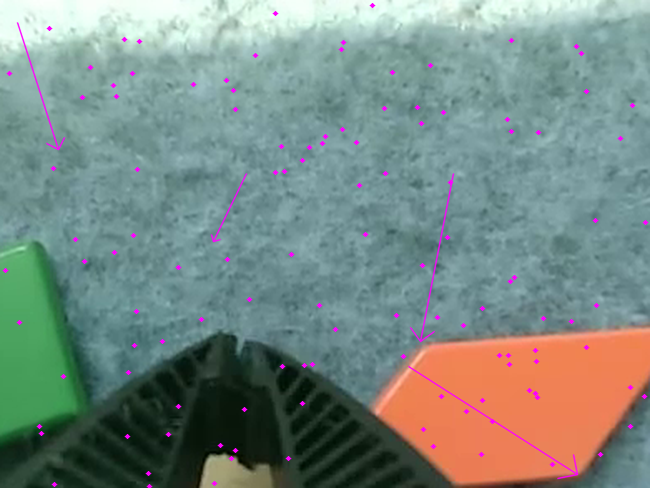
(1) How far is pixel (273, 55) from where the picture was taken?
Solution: approx. 16.0 centimetres
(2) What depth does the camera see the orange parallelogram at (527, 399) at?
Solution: approx. 13.7 centimetres
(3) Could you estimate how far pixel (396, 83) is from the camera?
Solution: approx. 15.9 centimetres
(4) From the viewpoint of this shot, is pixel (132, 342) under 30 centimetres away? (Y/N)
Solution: Y
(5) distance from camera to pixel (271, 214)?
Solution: approx. 15.2 centimetres
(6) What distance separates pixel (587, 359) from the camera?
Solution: approx. 14.0 centimetres
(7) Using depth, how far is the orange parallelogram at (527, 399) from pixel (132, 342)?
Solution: approx. 7.4 centimetres
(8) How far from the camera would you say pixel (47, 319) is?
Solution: approx. 13.6 centimetres
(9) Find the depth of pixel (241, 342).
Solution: approx. 14.6 centimetres
